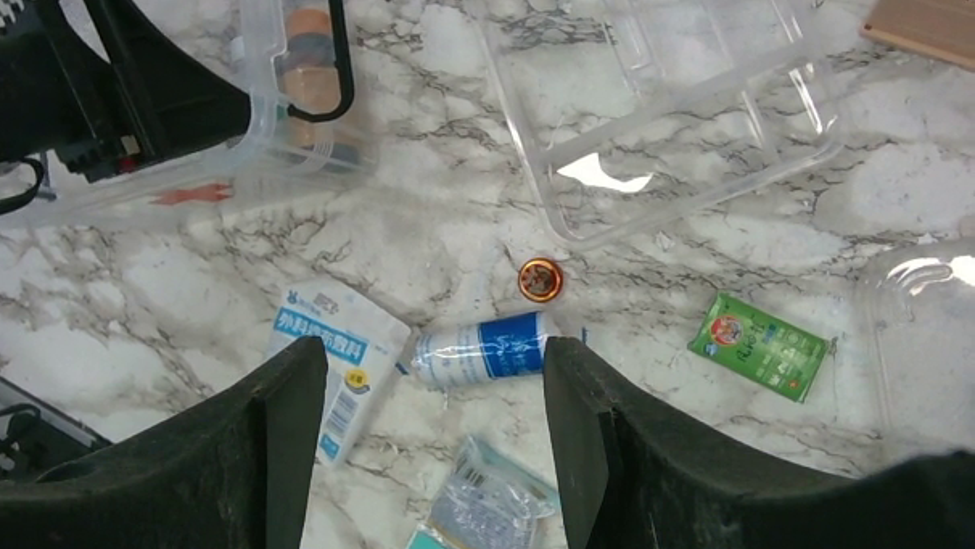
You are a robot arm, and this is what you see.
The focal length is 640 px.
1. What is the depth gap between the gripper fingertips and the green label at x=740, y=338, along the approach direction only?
Something like 9.0 cm.
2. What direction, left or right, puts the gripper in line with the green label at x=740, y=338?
I'm going with right.
